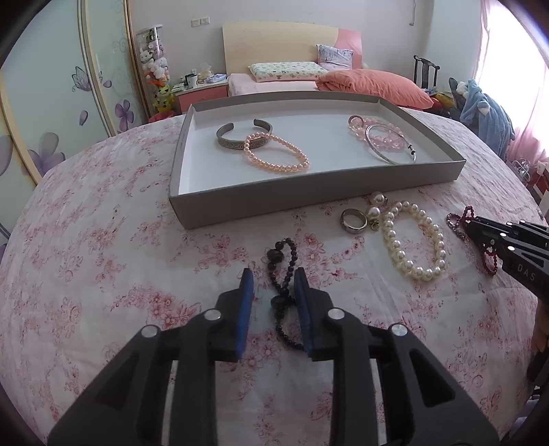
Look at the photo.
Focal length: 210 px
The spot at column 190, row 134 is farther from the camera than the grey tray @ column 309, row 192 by 0.08 meters.
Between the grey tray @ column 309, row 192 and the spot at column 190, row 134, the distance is 0.17 meters.
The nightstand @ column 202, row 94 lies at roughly 1.51 meters from the camera.
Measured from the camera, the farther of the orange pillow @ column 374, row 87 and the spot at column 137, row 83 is the spot at column 137, row 83.
